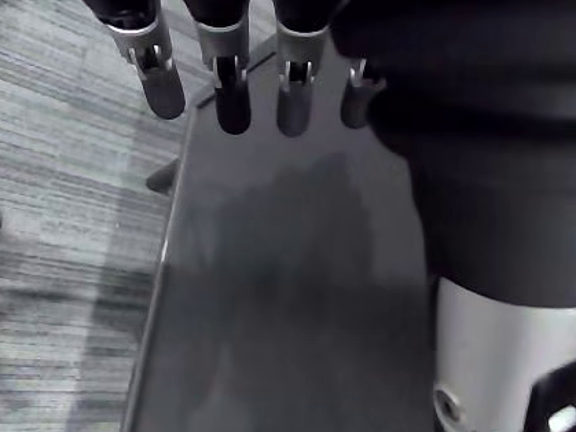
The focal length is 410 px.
[request] Find the distance between the point at (145, 262) and the camera. I need it in mm. Number only.
[reply] 625
[request] Roughly how far is the point at (433, 248) from the point at (21, 207) in the actual scene, in mm? Number only.
[reply] 595
[request] What's the 3D distance the point at (145, 262) to the point at (439, 369), in mm? Number only.
[reply] 595
[request] Compute the norm of the vector from the point at (495, 402) to the point at (22, 146). I need it in mm. Number only.
[reply] 609
[request] depth from camera for the point at (22, 146)
I need it in mm. Number only.
[reply] 540
[request] How far is the point at (433, 248) from where the picture was taken, in mm? Number only.
[reply] 69
[request] How far into the scene is the point at (495, 402), counting from the camera, in mm? Number only.
[reply] 73
